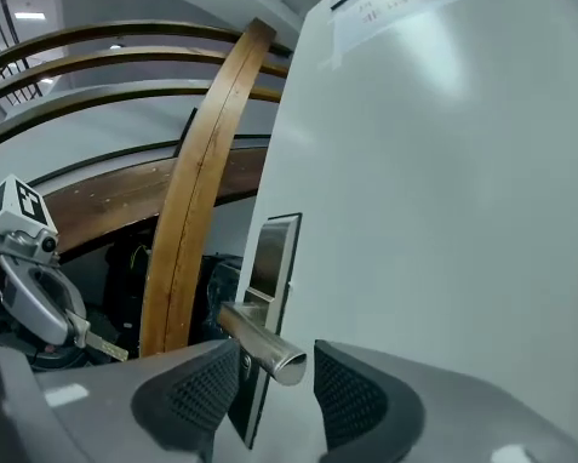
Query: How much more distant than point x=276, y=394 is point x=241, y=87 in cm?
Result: 51.2 cm
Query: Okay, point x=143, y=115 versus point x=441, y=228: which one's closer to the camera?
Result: point x=441, y=228
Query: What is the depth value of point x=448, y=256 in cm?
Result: 9.3 cm
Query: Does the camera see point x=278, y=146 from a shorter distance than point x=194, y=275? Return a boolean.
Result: true
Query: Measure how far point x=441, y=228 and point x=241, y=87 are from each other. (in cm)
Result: 88.5 cm
